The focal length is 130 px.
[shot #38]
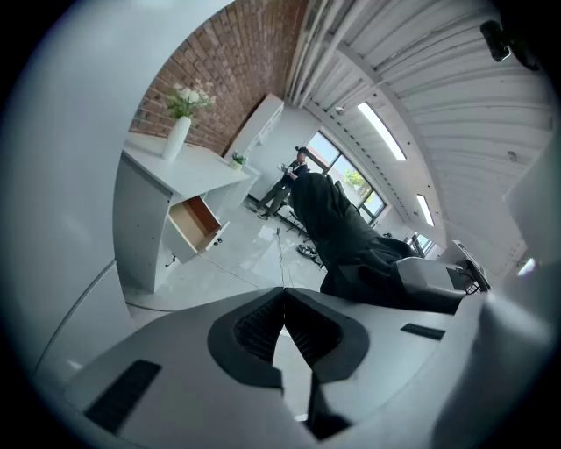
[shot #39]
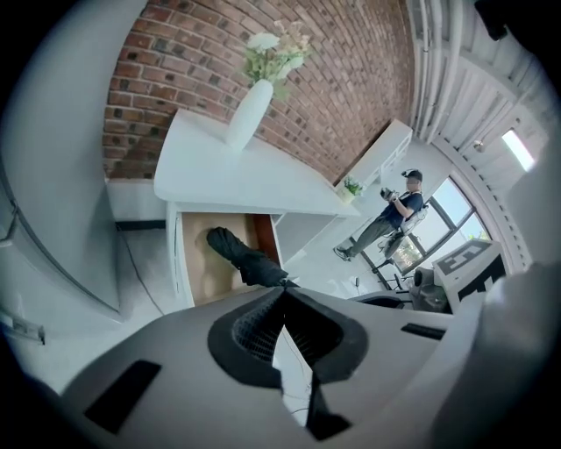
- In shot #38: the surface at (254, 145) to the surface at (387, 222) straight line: 4.86 m
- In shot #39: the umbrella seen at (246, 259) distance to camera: 0.32 m
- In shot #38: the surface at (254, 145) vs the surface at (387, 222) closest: The surface at (254, 145)
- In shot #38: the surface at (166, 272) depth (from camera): 0.66 m
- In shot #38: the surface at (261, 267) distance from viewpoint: 1.51 m
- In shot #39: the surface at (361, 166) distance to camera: 1.47 m
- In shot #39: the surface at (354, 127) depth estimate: 1.04 m
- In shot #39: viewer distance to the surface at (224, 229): 0.36 m
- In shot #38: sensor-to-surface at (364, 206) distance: 4.07 m
